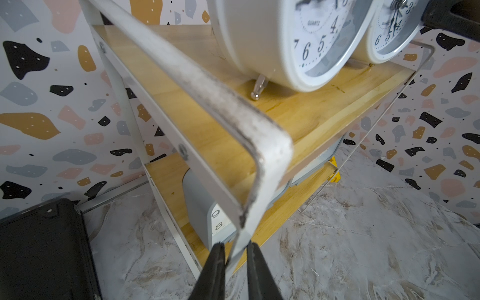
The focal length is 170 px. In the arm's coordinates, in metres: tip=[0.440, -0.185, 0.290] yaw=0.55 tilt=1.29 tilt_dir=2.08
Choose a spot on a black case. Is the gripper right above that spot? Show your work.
Black case: at (47, 268)
Where the gripper would land: (237, 251)
Gap right in the image ≈ -0.250 m
Gap up in the image ≈ 0.040 m, after correcting for the viewing angle (in raw pixels, the point is below the landing spot)
Image right, in the arm's axes = (cos(yaw), sin(yaw)) = (cos(0.55), sin(0.55)) = (0.853, 0.523)
Image up, in the arm's axes = (-sin(yaw), cos(yaw)) = (-0.523, 0.853)
Move = gap right * image right + gap up * image up = -0.250 * (0.853, 0.523) + 0.040 * (-0.523, 0.853) = (-0.234, -0.097) m
Target = tip + move = (0.440, -0.185) + (-0.234, -0.097) = (0.206, -0.282) m
Length of the move = sqrt((-0.234)^2 + (-0.097)^2) = 0.253 m
Lined up (within 0.02 m)? 0.253 >= 0.02, so no
